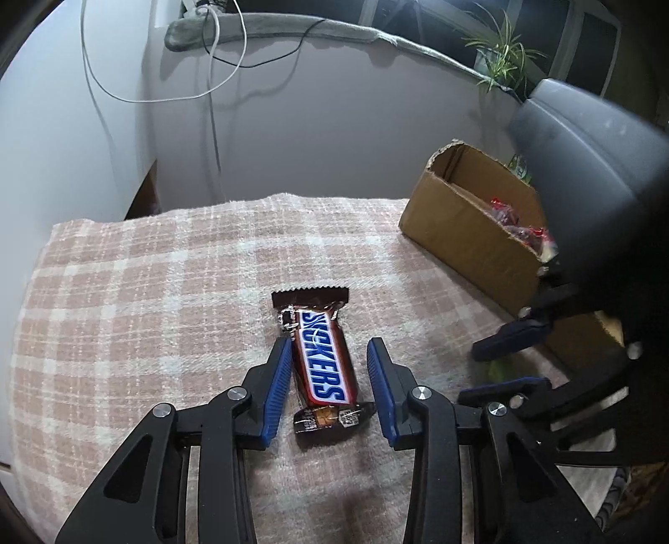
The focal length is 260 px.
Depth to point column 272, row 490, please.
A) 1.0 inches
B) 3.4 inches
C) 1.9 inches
B
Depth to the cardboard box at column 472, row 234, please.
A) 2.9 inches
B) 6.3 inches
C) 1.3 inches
B
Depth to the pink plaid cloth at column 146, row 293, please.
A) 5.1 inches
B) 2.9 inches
A
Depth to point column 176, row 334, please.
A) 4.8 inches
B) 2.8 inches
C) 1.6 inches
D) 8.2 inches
A
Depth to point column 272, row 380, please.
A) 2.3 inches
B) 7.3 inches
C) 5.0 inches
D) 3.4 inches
D
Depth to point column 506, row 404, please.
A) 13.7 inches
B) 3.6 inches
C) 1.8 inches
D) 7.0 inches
B
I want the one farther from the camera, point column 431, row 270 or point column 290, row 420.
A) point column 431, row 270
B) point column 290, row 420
A
